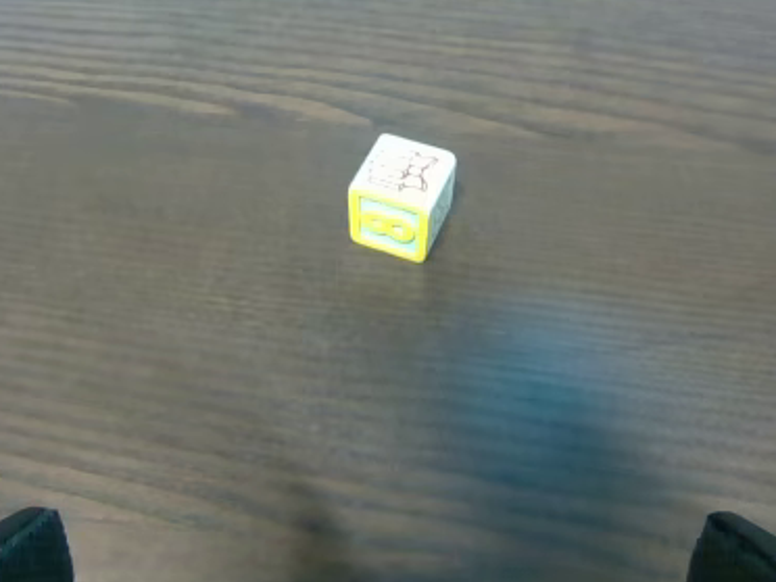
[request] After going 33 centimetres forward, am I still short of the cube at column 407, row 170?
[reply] no
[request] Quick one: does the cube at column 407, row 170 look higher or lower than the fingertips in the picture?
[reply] higher
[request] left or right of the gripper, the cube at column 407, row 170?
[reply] right
